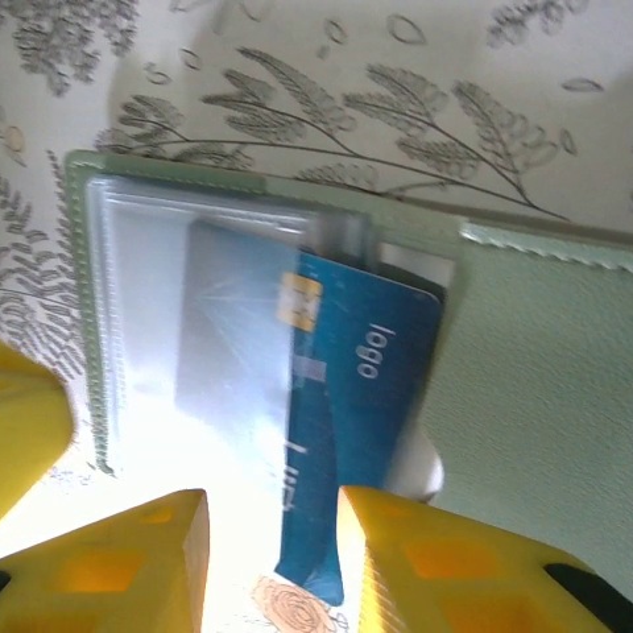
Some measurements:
Prompt: Tapping the card holder at (554, 396) on its right edge sends it which way, toward the centre or away from the centre of the image?
Response: toward the centre

Prompt: Where should a robot be, left or right of the card holder at (554, 396), to pull it away from the side edge of the picture it's nearest?
Response: left

